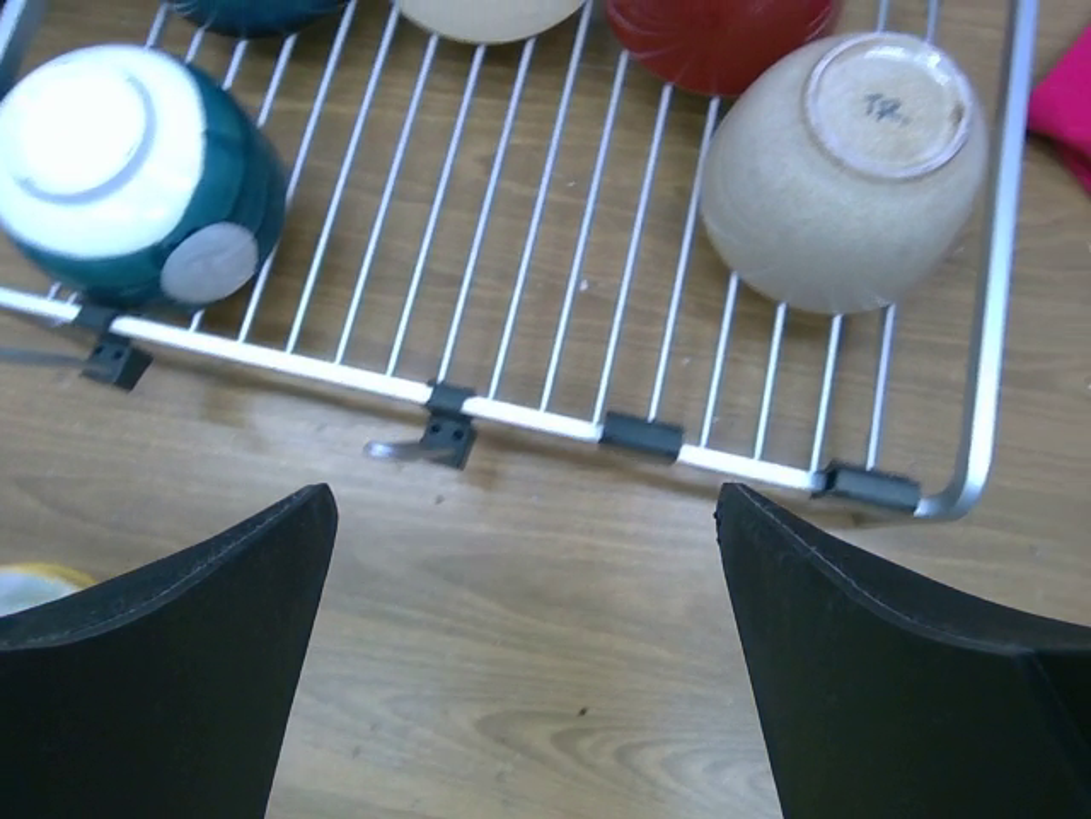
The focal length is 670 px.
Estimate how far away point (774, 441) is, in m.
0.329
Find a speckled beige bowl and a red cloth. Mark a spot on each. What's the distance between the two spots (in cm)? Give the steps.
Speckled beige bowl: at (846, 162), depth ~ 23.9 cm
Red cloth: at (1062, 94), depth ~ 33.4 cm
Gap in the image plane ~ 16.8 cm
Depth gap = 33.4 - 23.9 = 9.5 cm
Straight-line distance = sqrt(gap in the image plane**2 + depth gap**2) = sqrt(16.8**2 + 9.5**2) = 19.3 cm
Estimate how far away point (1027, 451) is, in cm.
32.4
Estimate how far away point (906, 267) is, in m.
0.264
